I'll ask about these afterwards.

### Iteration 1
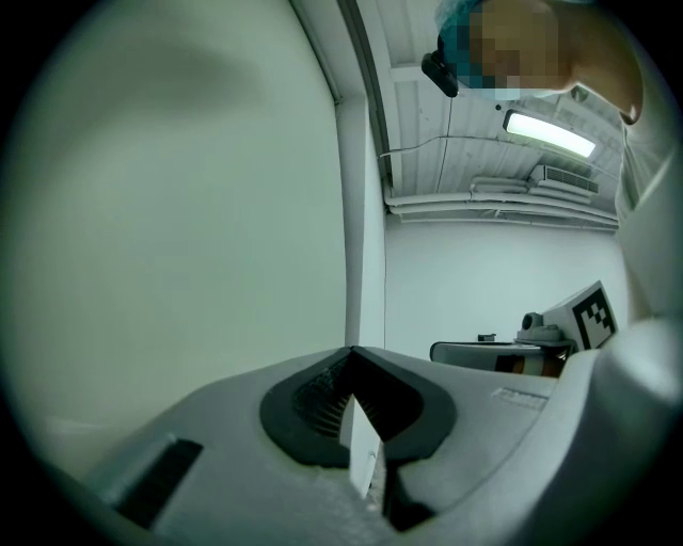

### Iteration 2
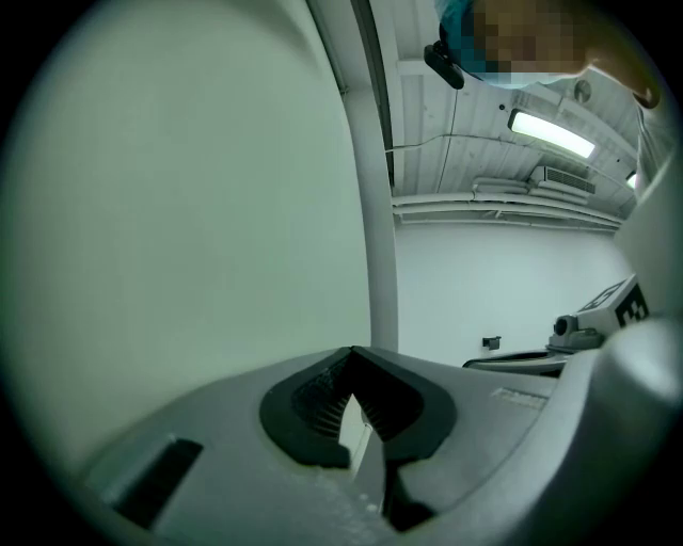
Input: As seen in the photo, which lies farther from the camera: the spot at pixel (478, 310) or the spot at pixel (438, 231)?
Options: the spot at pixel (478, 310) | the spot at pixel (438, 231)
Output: the spot at pixel (438, 231)
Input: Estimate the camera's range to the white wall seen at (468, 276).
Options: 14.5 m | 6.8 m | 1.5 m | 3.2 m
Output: 1.5 m
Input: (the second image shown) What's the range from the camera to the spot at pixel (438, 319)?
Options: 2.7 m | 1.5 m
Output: 1.5 m
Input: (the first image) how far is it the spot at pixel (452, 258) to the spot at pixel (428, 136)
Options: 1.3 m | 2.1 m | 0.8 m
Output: 1.3 m
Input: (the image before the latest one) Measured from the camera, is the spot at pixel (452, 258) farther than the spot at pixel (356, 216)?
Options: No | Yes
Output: Yes
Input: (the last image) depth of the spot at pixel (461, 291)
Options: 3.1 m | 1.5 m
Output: 1.5 m
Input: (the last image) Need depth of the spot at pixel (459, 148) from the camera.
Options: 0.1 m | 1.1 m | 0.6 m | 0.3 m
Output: 1.1 m
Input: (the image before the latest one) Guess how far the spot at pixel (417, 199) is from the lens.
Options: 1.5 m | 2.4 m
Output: 1.5 m
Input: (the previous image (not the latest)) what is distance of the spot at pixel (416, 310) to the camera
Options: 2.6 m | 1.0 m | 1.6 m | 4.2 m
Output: 1.6 m
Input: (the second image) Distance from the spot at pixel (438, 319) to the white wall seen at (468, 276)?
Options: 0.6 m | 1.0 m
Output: 0.6 m
